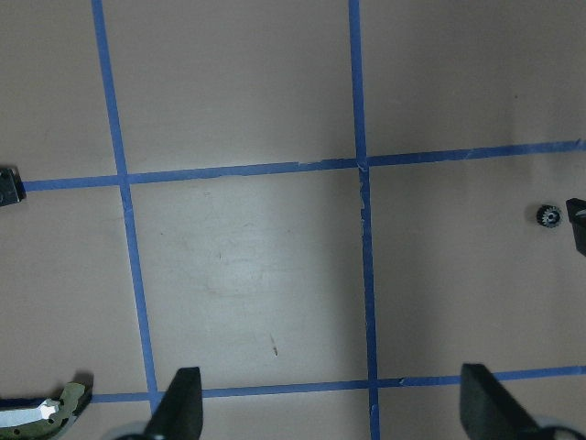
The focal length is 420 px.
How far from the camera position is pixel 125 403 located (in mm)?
472

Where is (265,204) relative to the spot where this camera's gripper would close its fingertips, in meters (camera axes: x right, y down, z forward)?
(-0.043, -0.074, 0.269)

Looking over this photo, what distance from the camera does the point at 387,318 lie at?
0.449 m

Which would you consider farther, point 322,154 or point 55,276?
point 55,276

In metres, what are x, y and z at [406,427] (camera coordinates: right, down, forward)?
(0.124, 0.229, 0.471)

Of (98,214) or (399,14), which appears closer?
(399,14)

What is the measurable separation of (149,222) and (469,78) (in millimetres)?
344

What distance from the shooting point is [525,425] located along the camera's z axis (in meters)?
0.110

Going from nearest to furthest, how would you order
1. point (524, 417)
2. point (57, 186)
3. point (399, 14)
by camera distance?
point (524, 417)
point (399, 14)
point (57, 186)

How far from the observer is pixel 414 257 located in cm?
43.6

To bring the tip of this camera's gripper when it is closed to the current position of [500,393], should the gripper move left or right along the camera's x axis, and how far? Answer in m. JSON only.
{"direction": "right", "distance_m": 0.047}

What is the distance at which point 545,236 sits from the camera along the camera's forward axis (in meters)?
0.430

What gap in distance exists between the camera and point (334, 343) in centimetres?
45.5

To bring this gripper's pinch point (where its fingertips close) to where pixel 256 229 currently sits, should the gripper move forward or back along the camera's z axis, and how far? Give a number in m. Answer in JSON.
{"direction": "forward", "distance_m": 0.274}

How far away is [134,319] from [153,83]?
9.60 inches

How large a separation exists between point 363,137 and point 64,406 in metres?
0.413

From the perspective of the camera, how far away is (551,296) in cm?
44.1

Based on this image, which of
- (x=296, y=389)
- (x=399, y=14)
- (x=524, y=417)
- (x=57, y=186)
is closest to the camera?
(x=524, y=417)

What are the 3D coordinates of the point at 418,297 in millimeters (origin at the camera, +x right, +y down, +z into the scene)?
(129, 79, 444)

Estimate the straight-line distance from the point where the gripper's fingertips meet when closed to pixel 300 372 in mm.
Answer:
320

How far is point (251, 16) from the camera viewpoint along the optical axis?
398 millimetres

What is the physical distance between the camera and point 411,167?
0.420 m

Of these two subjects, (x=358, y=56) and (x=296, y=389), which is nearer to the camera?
(x=358, y=56)

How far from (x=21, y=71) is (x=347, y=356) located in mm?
436

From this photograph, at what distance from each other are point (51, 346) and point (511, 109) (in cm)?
53.4

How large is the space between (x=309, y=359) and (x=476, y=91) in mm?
320

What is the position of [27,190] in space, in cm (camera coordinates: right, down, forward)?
(-27.3, -3.2, 43.1)
